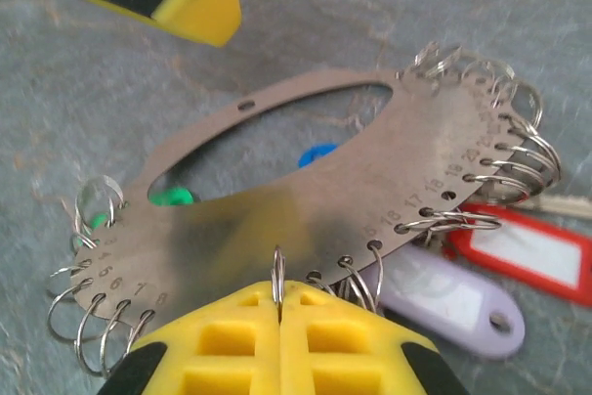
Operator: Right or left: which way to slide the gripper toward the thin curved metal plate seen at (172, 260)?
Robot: Left, I think.
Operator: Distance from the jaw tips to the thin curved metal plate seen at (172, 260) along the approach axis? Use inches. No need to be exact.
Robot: Looks like 1 in.
